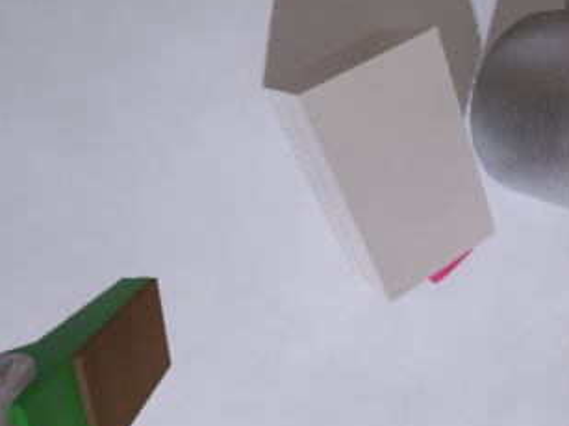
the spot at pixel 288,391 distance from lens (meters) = 0.215
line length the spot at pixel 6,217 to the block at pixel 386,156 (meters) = 0.113
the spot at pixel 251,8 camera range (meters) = 0.172
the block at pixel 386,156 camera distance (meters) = 0.158
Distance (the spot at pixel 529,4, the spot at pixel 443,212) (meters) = 0.102
